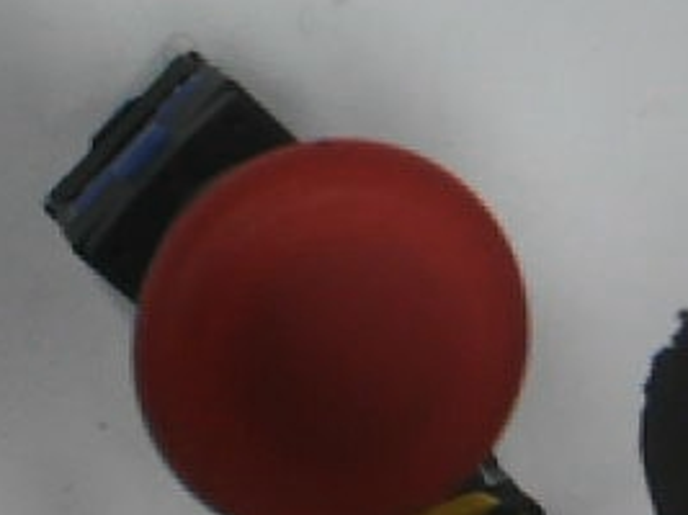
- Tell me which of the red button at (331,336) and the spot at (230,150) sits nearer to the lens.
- the red button at (331,336)
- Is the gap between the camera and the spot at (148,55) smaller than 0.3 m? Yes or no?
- yes
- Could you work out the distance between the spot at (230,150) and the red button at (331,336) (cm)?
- Estimated: 4.5 cm.
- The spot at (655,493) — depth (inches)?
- The camera is 4.9 in from the spot at (655,493).
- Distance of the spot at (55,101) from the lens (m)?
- Estimated at 0.183 m.
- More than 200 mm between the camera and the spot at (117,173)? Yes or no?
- no
